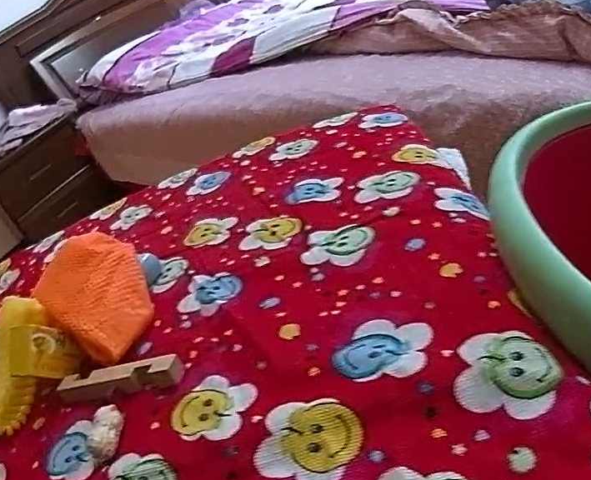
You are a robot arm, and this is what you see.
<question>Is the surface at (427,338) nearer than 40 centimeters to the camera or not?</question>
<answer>yes</answer>
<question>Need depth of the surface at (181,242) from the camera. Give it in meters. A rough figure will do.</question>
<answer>0.34 meters</answer>
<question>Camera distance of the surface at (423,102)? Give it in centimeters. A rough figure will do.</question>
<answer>76 centimeters</answer>
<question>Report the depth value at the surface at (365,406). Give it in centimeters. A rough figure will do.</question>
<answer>17 centimeters</answer>
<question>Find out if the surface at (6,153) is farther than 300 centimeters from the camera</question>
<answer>no</answer>
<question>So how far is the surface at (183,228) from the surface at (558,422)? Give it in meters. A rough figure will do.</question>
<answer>0.28 meters</answer>
